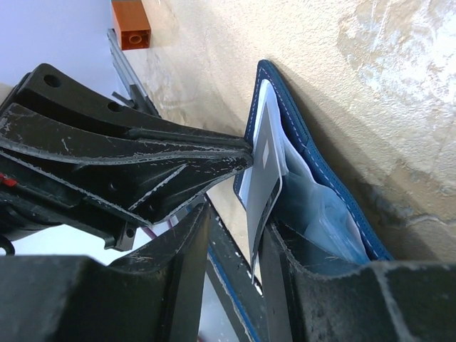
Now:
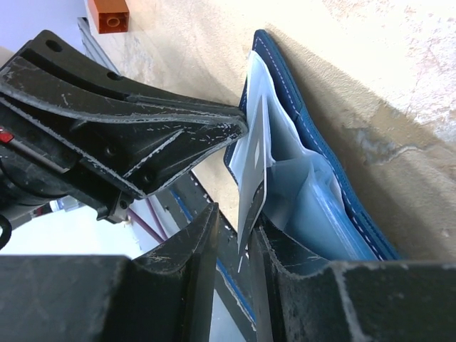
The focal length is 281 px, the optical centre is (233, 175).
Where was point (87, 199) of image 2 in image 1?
[93, 231]
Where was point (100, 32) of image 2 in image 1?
[122, 48]
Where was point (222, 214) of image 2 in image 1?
[233, 240]
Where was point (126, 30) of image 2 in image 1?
[148, 46]
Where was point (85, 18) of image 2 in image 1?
[113, 30]
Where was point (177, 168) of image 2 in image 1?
[183, 197]
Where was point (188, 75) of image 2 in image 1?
[203, 99]
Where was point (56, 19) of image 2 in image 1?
[87, 31]
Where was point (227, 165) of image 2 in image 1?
[237, 193]
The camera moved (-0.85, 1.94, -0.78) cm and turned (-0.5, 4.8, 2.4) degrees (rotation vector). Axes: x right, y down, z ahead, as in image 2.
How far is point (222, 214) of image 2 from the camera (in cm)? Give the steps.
Same point in image 1: (233, 240)
Lens distortion: small
With the camera's turn undone = (233, 240) rotated by (0.5, -4.8, -2.4) degrees = (212, 238)
Shift in y = 238 - 214 = 24 px
Pixels from centre = 238 - 175 = 63 px
Depth = (focal length × move down - pixels from centre × move ahead) / shift = (281 × 1.94 - 63 × (-0.78)) / 24 = (545.14 - (-49.14)) / 24 = 594.28 / 24 = 24.8 cm
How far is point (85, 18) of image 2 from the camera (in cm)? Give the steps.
Same point in image 1: (113, 30)
Lens distortion: small
With the camera's turn undone = (113, 30) rotated by (0.5, -4.8, -2.4) degrees = (77, 27)
Shift in y = 27 - 18 = 9 px, too small to triangulate
Depth ≈ 54.5 cm
